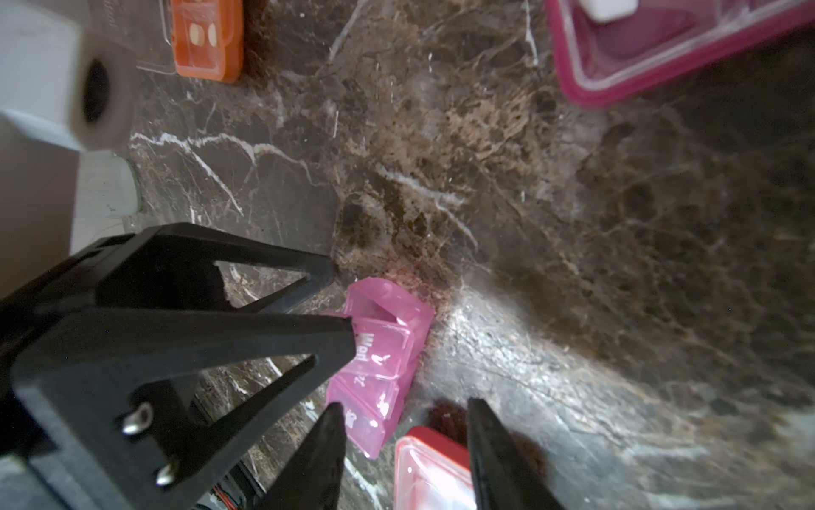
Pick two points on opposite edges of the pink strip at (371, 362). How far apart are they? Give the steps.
Actual size ≈ 8.3 cm
Endpoints: (349, 437), (396, 284)
Size in the image = √((396 - 349)² + (437 - 284)²) = 160 px
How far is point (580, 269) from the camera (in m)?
0.099
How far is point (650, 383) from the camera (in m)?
0.094
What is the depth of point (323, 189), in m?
0.161
